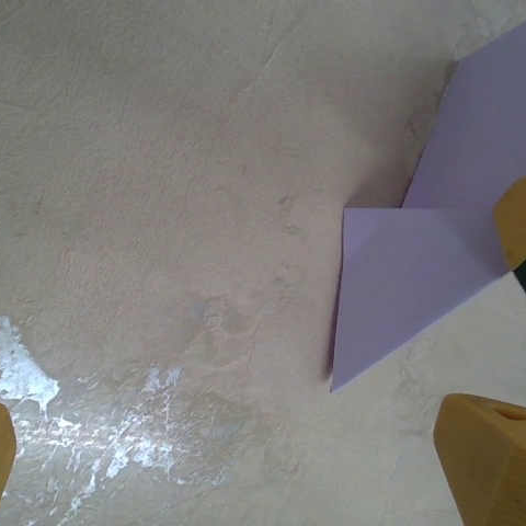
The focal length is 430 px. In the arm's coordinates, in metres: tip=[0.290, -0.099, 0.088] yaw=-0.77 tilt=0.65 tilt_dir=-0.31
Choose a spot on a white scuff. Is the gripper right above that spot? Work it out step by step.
White scuff: at (12, 373)
Where the gripper would land: (104, 324)
Gap right in the picture ≈ -0.032 m
Gap up in the picture ≈ -0.012 m
Picture right, in the arm's axes = (cos(yaw), sin(yaw)) = (cos(-0.77), sin(-0.77)) = (0.718, -0.696)
Picture up, in the arm's axes = (-sin(yaw), cos(yaw)) = (0.696, 0.718)
Move = gap right * picture right + gap up * picture up = -0.032 * (0.718, -0.696) + (-0.012) * (0.696, 0.718) = (-0.031, 0.014) m
Target = tip + move = (0.290, -0.099) + (-0.031, 0.014) = (0.259, -0.085) m
Distance to move = sqrt((-0.031)^2 + 0.014^2) = 0.034 m
Lined up (within 0.02 m)? 0.034 >= 0.02, so no
